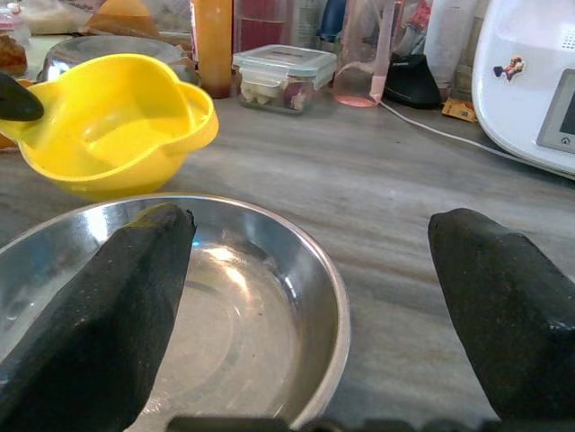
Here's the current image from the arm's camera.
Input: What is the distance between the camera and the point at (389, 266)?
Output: 22cm.
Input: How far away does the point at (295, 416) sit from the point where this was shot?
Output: 12cm.
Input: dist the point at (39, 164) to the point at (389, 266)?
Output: 22cm.
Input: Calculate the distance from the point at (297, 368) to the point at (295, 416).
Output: 3cm.
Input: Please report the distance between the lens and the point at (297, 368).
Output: 15cm.
